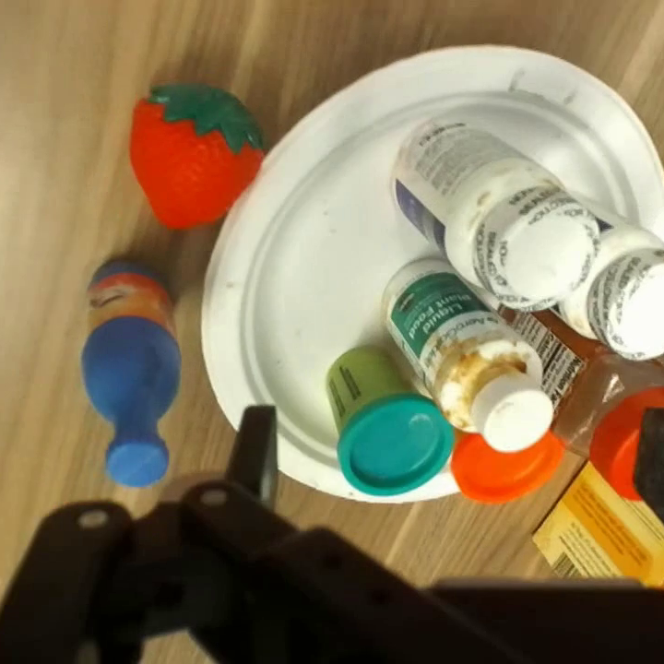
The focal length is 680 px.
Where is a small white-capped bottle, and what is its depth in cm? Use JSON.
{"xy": [487, 204], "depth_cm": 22.1}
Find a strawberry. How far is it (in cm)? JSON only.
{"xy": [195, 144], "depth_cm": 21.8}
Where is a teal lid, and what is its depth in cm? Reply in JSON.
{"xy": [397, 436], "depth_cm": 28.7}
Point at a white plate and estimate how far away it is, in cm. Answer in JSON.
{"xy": [314, 245], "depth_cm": 28.8}
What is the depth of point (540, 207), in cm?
21.1
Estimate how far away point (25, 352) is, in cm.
28.2
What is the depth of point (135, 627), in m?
0.112
